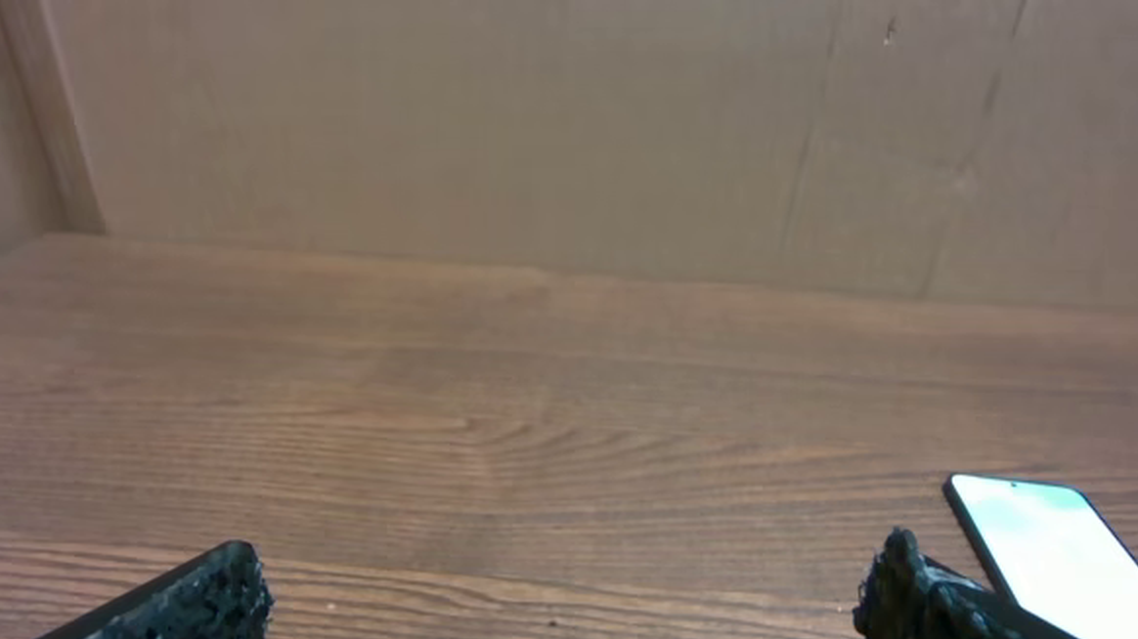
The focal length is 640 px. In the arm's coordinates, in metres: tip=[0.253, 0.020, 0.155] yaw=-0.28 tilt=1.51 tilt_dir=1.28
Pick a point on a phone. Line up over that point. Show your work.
Phone: pixel (1064, 567)
Where the gripper would land: below the image
Error right in the image ≈ 0.257 m
Error up in the image ≈ 0.153 m
Image right, in the arm's axes = (cos(yaw), sin(yaw)) = (cos(-0.28), sin(-0.28)) = (0.961, -0.276)
Image up, in the arm's axes = (-sin(yaw), cos(yaw)) = (0.276, 0.961)
Move = error right × image right + error up × image up = 0.257 × (0.961, -0.276) + 0.153 × (0.276, 0.961) = (0.289, 0.076) m
Target = tip + move = (0.253, 0.020) + (0.289, 0.076) = (0.542, 0.096) m
Length of the move = √(0.289² + 0.076²) = 0.299 m
Lined up before moving (within 0.02 m)? 0.299 ≥ 0.02, so no
